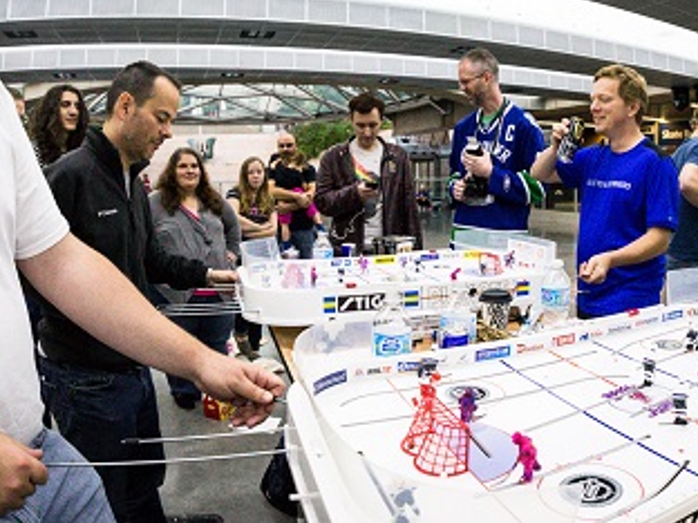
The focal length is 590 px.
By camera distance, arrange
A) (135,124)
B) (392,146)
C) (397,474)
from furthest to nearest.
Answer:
(392,146) → (135,124) → (397,474)

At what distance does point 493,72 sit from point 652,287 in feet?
4.53

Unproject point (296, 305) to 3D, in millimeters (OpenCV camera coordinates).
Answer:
(-192, 155, 2328)

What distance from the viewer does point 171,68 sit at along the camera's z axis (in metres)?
12.6

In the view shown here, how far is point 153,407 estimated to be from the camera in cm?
223

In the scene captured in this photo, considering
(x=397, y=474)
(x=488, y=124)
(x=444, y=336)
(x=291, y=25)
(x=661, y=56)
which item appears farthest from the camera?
(x=661, y=56)

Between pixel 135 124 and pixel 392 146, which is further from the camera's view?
pixel 392 146

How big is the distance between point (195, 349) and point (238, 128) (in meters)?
29.4

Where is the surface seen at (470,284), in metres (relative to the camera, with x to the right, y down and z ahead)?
(0.49, 0.08, 2.33)

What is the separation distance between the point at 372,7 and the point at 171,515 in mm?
8903

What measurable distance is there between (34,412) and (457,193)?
233 cm

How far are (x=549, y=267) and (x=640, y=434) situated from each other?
1.42 m

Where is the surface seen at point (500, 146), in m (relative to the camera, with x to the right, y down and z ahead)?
(0.81, -0.62, 3.03)

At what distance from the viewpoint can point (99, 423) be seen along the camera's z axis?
6.51 feet

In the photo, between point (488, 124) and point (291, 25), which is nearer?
point (488, 124)

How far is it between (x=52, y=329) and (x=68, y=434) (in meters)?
0.33

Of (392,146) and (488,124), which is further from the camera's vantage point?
(392,146)

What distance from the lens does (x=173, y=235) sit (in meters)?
3.69

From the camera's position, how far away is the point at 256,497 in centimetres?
295

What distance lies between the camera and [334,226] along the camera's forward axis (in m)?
3.99

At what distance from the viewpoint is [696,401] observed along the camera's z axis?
1.23m

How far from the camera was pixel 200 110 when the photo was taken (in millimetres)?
28810

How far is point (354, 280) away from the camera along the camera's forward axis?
2.49 metres
